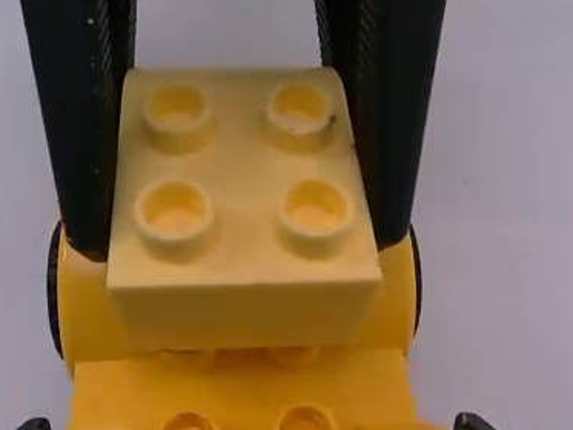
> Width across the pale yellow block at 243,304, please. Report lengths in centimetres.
It measures about 3.2 cm.
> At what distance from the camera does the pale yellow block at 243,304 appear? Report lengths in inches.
Maybe 2.9 in.
